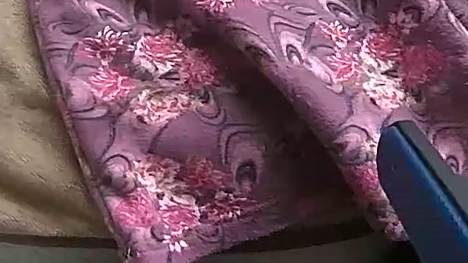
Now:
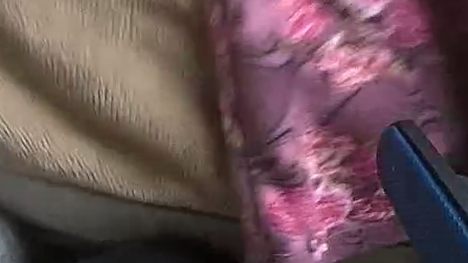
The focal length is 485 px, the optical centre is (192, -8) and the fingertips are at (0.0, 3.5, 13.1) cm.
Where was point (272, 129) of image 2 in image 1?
[102, 156]
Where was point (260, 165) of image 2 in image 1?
[103, 183]
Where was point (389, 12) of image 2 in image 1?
[179, 67]
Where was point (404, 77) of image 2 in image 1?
[204, 107]
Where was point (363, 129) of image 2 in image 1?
[182, 151]
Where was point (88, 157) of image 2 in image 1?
[12, 209]
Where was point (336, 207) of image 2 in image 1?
[186, 213]
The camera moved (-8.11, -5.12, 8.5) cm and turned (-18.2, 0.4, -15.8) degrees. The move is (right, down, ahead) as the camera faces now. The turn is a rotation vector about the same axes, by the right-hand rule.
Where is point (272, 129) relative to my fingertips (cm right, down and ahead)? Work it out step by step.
In image 1: (102, 156)
Lens distortion: noticeable, but triangulation still works here
With the camera's turn undone = (102, 156) rotated by (18.2, -0.4, 15.8) degrees = (84, -31)
Shift in x = 84 - 272 = -188 px
Pixels from centre = 84 - 192 = -108 px
Depth = (focal length * move right - pixels from centre * move ahead) / shift = (485 * (-8.11) - (-108) * 8.5) / (-188) = (-3933.35 - (-918)) / (-188) = -3015.35 / (-188) = 16.0 cm
Right of the camera ~ 2.8 cm
Down from the camera ~ 4.7 cm
Offset = (right, down, depth) - fingertips = (2.8, 4.7, 16.0) - (0.0, 3.5, 13.1) = (2.8, 1.2, 2.9) cm
If I closed now, would that point be between the fingertips? no
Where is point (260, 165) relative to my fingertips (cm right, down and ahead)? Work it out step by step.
In image 1: (103, 183)
Lens distortion: too large to triangulate
Depth by eye ~ 15.7 cm
Right of the camera ~ 2.3 cm
Down from the camera ~ 5.9 cm
Offset = (right, down, depth) - fingertips = (2.3, 5.9, 15.7) - (0.0, 3.5, 13.1) = (2.3, 2.4, 2.6) cm
If I closed now, would that point be between the fingertips? no
